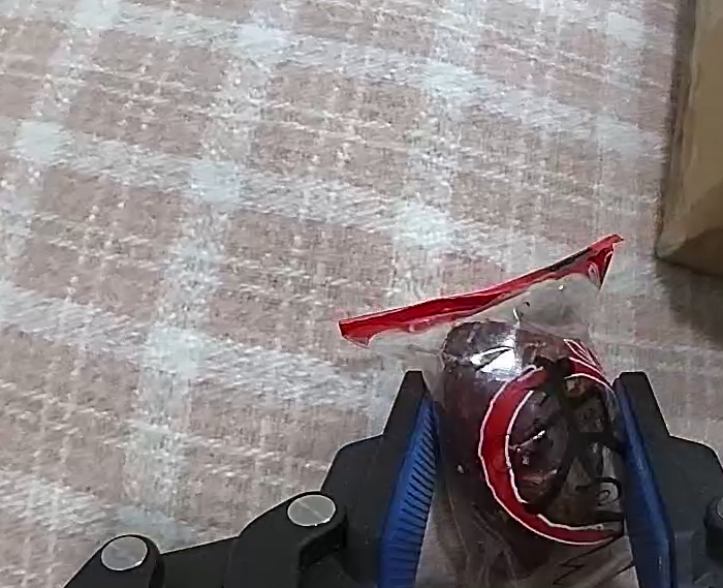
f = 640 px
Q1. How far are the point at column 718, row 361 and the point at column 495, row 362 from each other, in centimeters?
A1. 7.4 centimeters

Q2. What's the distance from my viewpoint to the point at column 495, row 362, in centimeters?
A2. 10.7 centimeters

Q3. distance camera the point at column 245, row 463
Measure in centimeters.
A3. 12.8 centimeters

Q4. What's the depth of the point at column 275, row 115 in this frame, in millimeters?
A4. 145 millimeters

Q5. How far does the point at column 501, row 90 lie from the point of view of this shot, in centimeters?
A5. 15.3 centimeters

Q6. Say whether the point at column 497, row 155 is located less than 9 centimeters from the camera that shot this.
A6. No

